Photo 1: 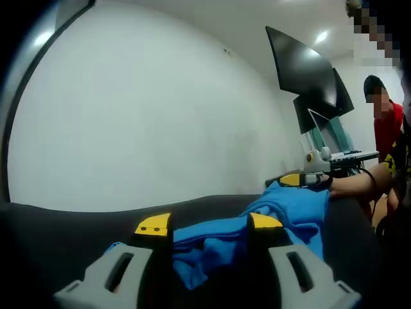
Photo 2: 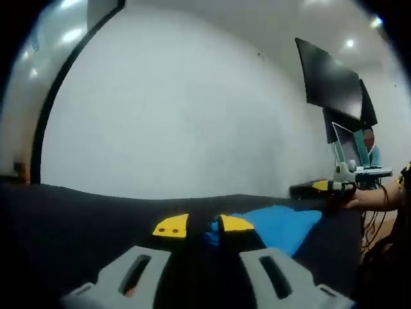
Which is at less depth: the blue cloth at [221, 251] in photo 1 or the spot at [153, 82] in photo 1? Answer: the blue cloth at [221, 251] in photo 1
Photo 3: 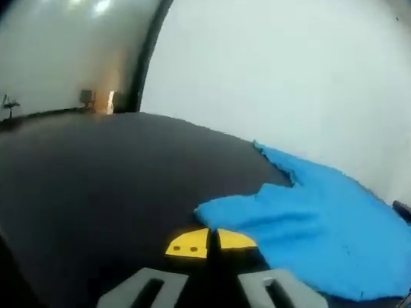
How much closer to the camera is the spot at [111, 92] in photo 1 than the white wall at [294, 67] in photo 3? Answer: 0.077 m
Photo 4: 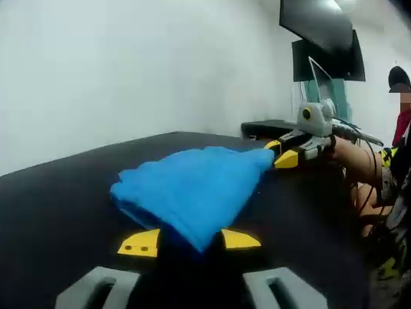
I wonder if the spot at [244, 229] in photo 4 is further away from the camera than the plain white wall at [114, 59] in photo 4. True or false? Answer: false
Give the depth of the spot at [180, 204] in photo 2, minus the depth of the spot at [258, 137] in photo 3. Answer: -0.154 m
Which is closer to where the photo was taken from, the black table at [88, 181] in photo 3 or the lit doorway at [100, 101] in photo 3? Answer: the black table
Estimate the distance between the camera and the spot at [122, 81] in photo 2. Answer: 0.550 m
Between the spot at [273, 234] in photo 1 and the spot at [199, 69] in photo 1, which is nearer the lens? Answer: the spot at [273, 234] in photo 1
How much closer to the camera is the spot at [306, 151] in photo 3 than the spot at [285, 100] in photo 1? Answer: 1.509 m
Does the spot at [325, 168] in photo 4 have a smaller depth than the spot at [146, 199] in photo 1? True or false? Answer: true
